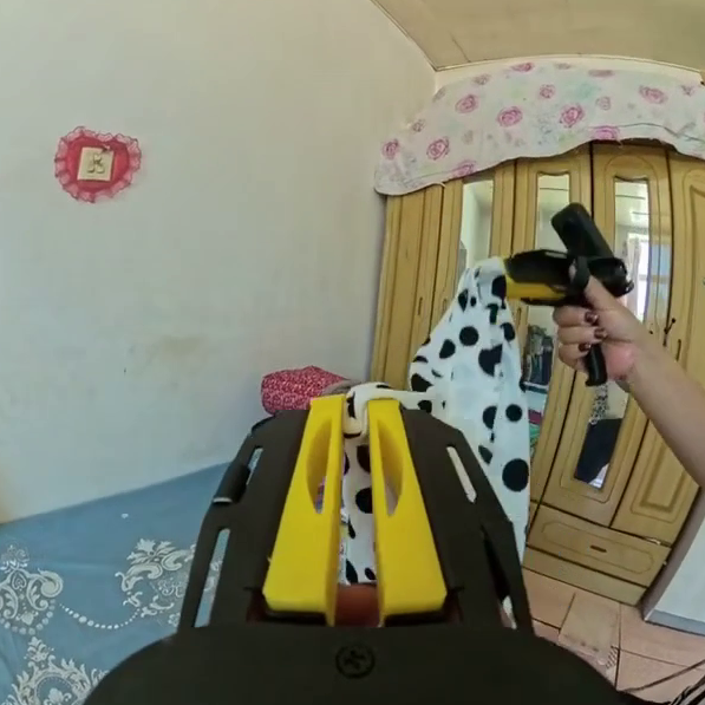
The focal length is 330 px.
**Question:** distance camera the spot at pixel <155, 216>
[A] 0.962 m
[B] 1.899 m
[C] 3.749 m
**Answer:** [A]

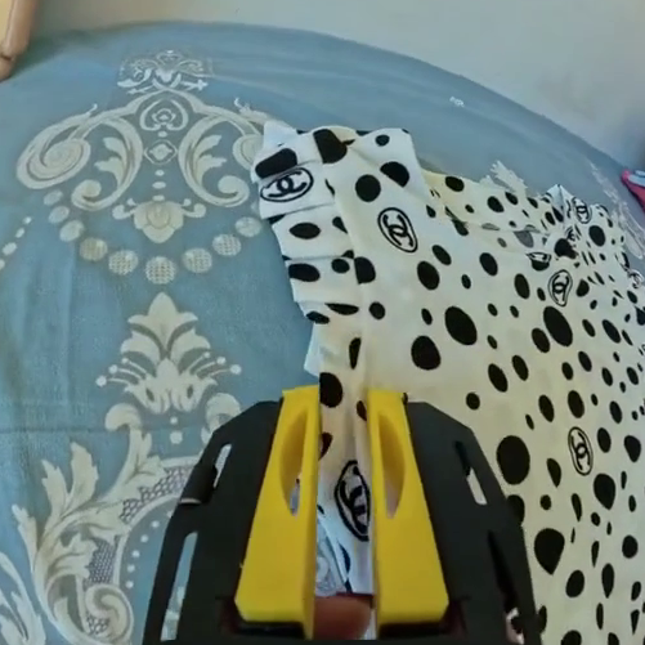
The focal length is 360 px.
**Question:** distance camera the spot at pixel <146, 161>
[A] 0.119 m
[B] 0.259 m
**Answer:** [B]

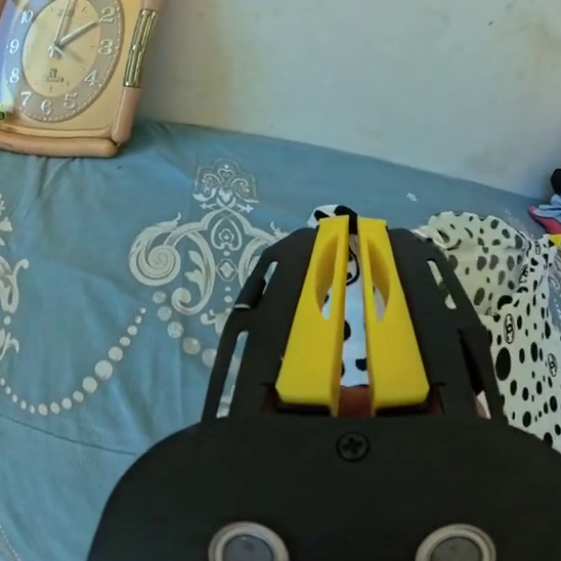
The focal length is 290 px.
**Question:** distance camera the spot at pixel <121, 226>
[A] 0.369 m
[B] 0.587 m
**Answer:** [A]

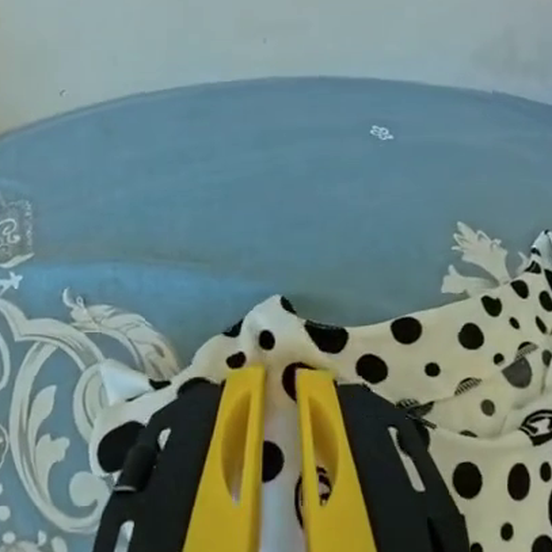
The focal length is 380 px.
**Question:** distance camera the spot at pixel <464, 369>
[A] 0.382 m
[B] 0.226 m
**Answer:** [B]

